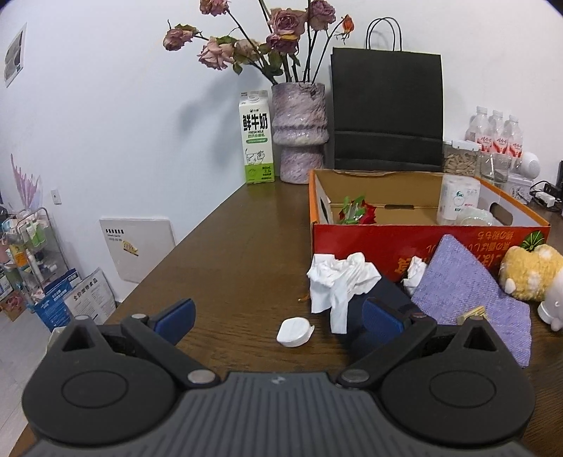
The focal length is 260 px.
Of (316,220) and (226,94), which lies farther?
(226,94)

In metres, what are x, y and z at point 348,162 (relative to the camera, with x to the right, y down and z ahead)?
(0.157, -0.166, 0.572)

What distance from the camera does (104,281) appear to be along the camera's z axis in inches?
46.91

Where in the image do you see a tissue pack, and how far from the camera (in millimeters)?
(457, 204), 338 millimeters

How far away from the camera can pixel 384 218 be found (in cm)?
42.1

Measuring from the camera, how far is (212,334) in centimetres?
22.3

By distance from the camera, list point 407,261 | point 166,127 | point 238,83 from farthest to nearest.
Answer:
point 166,127 → point 238,83 → point 407,261

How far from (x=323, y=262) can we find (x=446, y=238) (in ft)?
0.416

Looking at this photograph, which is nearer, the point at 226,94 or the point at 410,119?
the point at 410,119

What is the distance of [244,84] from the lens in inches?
25.38

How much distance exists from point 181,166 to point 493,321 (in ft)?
2.860

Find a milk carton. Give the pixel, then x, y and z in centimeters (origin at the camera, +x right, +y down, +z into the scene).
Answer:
(256, 141), at (-5.7, -22.9, 61.2)

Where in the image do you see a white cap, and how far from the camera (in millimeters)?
[294, 332], 205 millimeters

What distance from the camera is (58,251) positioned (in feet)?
3.908

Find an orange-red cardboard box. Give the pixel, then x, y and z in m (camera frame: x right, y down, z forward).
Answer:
(415, 243), at (0.134, 0.008, 0.235)

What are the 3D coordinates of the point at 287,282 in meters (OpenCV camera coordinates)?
(0.009, 0.052, 0.286)

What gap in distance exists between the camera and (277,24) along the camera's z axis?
1.230ft

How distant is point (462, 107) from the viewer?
52.5 cm

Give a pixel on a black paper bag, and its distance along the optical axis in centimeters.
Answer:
(387, 113), 50.5 centimeters

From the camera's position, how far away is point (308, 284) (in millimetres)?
280

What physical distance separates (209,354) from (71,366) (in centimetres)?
16.7

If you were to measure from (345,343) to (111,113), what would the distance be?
1043 mm
